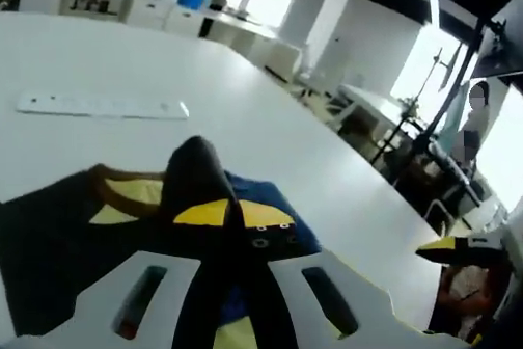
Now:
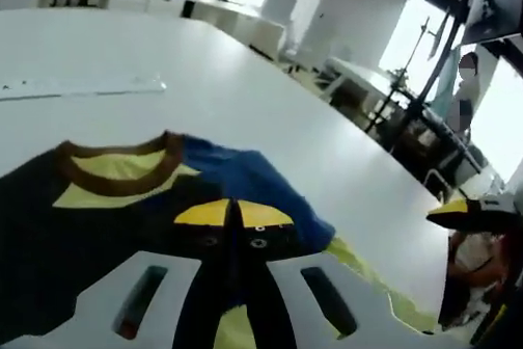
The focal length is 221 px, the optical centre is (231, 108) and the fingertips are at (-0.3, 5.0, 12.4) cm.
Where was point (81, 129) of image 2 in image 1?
[111, 152]
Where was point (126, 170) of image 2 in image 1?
[155, 195]
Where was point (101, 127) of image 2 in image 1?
[127, 150]
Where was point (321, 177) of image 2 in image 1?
[325, 202]
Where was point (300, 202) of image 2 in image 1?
[306, 230]
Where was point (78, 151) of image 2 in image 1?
[111, 174]
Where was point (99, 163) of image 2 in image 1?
[131, 187]
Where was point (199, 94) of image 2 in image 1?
[213, 110]
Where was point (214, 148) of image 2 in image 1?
[233, 178]
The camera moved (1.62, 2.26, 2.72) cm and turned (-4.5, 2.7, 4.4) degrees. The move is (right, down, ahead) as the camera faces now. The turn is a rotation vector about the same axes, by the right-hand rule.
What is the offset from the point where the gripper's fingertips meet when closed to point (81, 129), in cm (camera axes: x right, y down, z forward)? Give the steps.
Match in image 1: (111, 152)
Lens distortion: too large to triangulate
Depth ≈ 20.7 cm
Right of the camera ≈ -17.0 cm
Down from the camera ≈ 2.3 cm
From the fingertips = (right, down, depth) - fingertips = (-17.0, 2.3, 20.7) - (-0.3, 5.0, 12.4) = (-16.7, -2.7, 8.3) cm
Would the fingertips close on that exact spot? no
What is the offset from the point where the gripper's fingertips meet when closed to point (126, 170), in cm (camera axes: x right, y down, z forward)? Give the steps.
Match in image 1: (155, 195)
Lens distortion: too large to triangulate
Depth ≈ 18.6 cm
Right of the camera ≈ -10.0 cm
Down from the camera ≈ 5.9 cm
From the fingertips = (right, down, depth) - fingertips = (-10.0, 5.9, 18.6) - (-0.3, 5.0, 12.4) = (-9.7, 0.9, 6.2) cm
Would the fingertips close on that exact spot? no
